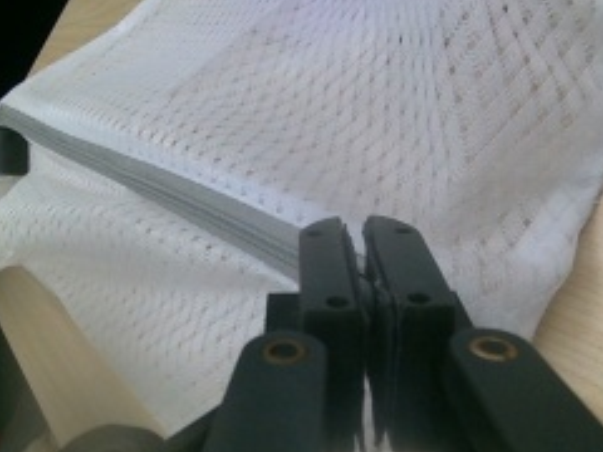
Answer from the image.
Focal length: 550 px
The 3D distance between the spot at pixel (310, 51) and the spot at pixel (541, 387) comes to 169 millimeters.
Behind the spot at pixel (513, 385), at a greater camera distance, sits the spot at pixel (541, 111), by 82 millimeters.
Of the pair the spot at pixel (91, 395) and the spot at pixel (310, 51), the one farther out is the spot at pixel (91, 395).
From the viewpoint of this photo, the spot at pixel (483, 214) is 138 millimeters away.
